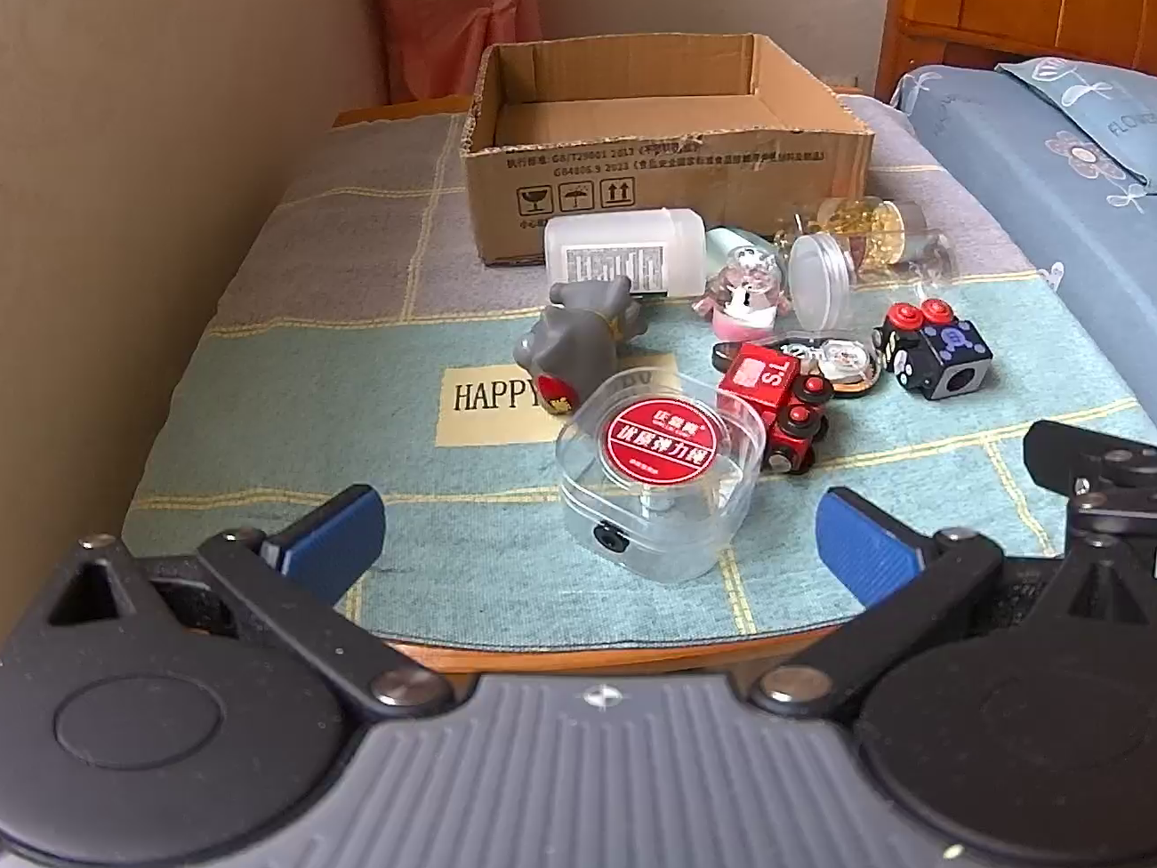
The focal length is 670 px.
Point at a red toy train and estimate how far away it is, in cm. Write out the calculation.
Pixel: (769, 377)
Endpoints: (719, 386), (826, 431)
Size in pixels = √((826 - 719)² + (431 - 386)²) = 116 px
Actual size ≈ 5.1 cm
Distance = focal length × actual size / size in pixels = 670 × 5.1 / 116 = 29.5 cm
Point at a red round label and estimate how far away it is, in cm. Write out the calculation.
Pixel: (661, 438)
Endpoints: (603, 441), (720, 441)
Size in pixels = 720 - 603 = 117 px
Actual size ≈ 4.5 cm
Distance = focal length × actual size / size in pixels = 670 × 4.5 / 117 = 25.8 cm
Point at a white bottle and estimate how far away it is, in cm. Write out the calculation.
Pixel: (655, 249)
Endpoints: (545, 253), (703, 253)
Size in pixels = 703 - 545 = 158 px
Actual size ≈ 8.1 cm
Distance = focal length × actual size / size in pixels = 670 × 8.1 / 158 = 34.3 cm
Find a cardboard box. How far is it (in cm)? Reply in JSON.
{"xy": [744, 148], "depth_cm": 37.1}
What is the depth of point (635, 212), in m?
0.39
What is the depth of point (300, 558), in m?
0.10
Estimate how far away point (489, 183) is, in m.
0.37
